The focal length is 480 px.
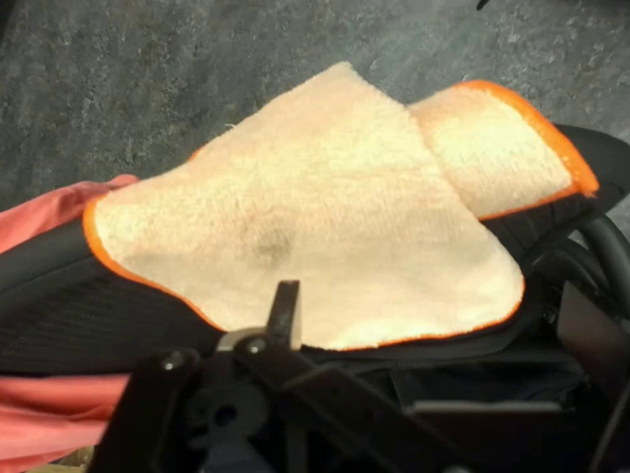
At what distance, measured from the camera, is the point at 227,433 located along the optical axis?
0.385 ft

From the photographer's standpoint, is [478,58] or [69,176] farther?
[69,176]

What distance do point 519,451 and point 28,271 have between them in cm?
21.1

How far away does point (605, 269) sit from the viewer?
0.380 m

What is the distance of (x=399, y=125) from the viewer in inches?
5.68

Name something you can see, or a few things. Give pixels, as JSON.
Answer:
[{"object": "black mesh backrest", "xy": [36, 309]}]

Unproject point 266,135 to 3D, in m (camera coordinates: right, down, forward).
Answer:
(-0.016, -0.034, 0.164)

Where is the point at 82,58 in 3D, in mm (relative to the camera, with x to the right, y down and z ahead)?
(-640, -491, 1356)

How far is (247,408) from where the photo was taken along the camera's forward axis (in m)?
0.116

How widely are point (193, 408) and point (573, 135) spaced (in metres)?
0.137

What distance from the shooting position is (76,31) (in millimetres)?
1346

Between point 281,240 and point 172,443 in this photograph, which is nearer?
point 172,443

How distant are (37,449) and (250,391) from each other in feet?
0.974

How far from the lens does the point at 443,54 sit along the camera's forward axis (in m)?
0.995

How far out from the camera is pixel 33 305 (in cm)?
23.1

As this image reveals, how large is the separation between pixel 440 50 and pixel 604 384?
0.985 m

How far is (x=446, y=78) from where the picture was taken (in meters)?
1.003

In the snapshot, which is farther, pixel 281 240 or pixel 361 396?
pixel 281 240
